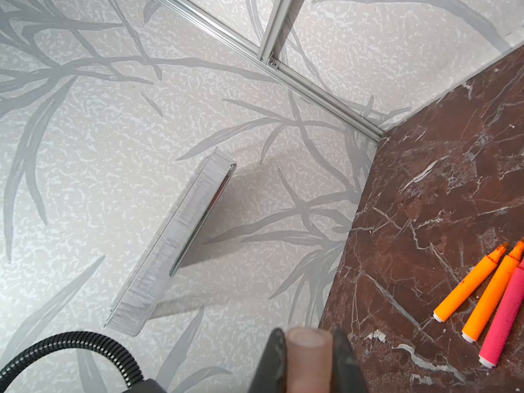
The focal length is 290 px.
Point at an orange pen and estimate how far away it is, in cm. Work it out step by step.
Position in the image: (486, 265)
Endpoints: (435, 320), (507, 242)
Size in pixels = √((507 − 435)² + (320 − 242)²) = 106 px
Real size ≈ 12.3 cm
Depth = focal length × real size ÷ size in pixels = 290 × 12.3 ÷ 106 = 33.7 cm
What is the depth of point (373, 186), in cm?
72.7
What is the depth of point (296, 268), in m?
0.734
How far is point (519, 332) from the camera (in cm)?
28.8
